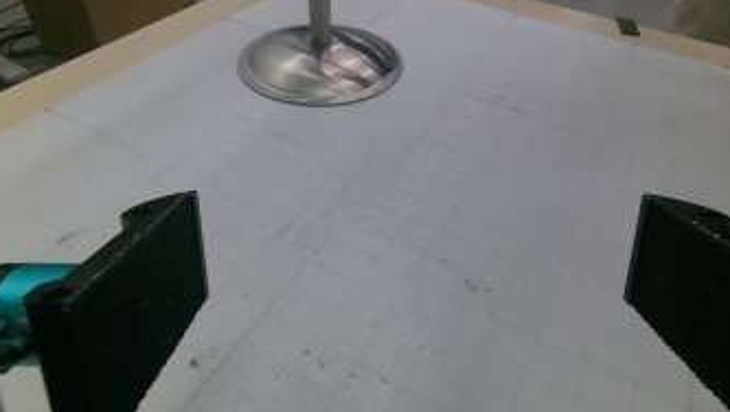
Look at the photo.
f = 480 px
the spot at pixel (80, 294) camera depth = 6.1 cm
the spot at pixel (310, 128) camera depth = 36.2 cm
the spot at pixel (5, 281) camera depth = 7.5 cm
